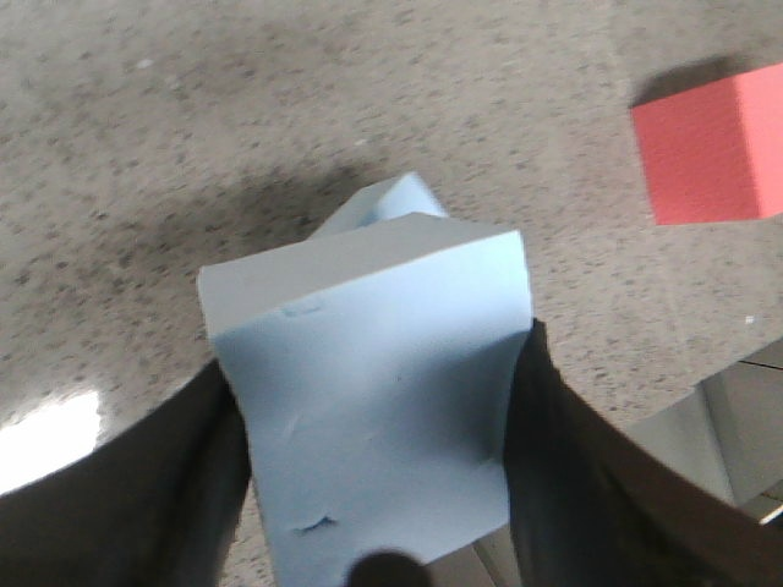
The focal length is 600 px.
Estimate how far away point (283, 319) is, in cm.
10.1
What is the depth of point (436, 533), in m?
0.12
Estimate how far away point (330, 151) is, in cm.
24.8
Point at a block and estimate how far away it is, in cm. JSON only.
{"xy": [711, 140], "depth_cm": 26.0}
